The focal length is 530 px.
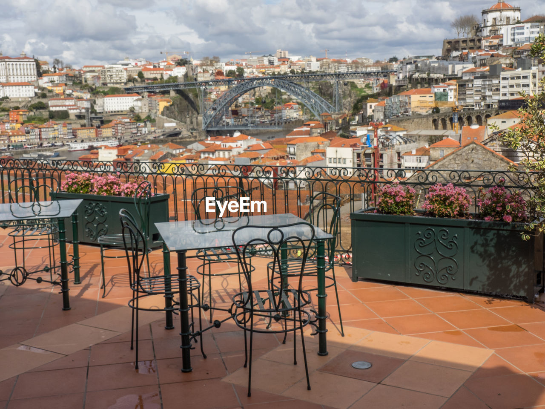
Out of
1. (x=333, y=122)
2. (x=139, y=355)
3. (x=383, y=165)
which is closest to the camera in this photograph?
(x=139, y=355)

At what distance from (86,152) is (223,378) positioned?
254 feet

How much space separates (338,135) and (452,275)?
6006cm

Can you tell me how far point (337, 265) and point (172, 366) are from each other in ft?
7.14

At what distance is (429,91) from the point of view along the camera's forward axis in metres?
65.0

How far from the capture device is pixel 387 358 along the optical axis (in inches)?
101

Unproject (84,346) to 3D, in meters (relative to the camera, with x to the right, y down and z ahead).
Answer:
(-1.00, 0.75, 2.79)

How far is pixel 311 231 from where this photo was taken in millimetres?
2545

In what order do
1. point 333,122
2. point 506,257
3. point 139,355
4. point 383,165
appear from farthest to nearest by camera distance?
1. point 333,122
2. point 383,165
3. point 506,257
4. point 139,355

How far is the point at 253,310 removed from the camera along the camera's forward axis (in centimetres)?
217

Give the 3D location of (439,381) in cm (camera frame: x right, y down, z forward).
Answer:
(73, 77, 230)

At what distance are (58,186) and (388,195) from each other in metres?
3.18

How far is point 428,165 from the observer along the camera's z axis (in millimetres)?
36438

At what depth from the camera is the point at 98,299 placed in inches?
142

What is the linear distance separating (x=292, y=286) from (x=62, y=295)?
1598 mm

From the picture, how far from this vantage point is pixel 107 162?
565 cm

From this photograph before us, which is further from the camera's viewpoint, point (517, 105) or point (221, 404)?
point (517, 105)

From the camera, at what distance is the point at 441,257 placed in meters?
3.56

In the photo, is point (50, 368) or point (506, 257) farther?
point (506, 257)

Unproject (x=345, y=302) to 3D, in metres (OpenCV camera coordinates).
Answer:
(0.48, 0.65, 3.48)

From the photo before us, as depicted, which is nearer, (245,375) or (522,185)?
(245,375)

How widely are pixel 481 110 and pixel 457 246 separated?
184 ft

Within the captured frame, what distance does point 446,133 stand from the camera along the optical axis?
165 ft
